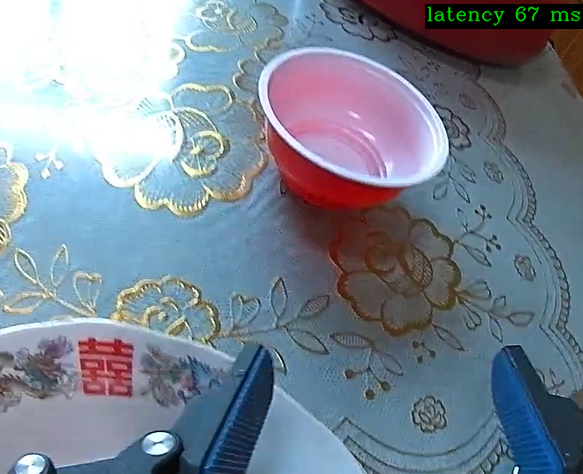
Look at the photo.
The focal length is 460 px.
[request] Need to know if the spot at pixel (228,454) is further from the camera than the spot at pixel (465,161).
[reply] No.
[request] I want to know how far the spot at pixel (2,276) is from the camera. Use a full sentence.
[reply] The range from the camera to the spot at pixel (2,276) is 203 millimetres.
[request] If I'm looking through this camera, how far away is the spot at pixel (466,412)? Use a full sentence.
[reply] The camera is separated from the spot at pixel (466,412) by 228 millimetres.
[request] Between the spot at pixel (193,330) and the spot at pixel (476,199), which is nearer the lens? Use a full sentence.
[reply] Between the spot at pixel (476,199) and the spot at pixel (193,330), the lens is nearest to the spot at pixel (193,330).
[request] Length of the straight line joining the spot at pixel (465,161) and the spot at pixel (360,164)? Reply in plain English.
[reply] Straight-line distance, the spot at pixel (465,161) to the spot at pixel (360,164): 107 millimetres.
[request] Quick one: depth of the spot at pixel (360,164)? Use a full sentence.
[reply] The spot at pixel (360,164) sits 306 millimetres from the camera.
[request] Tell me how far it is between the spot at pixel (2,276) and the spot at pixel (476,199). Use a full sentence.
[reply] In the real scene, the spot at pixel (2,276) and the spot at pixel (476,199) are separated by 322 millimetres, point to point.
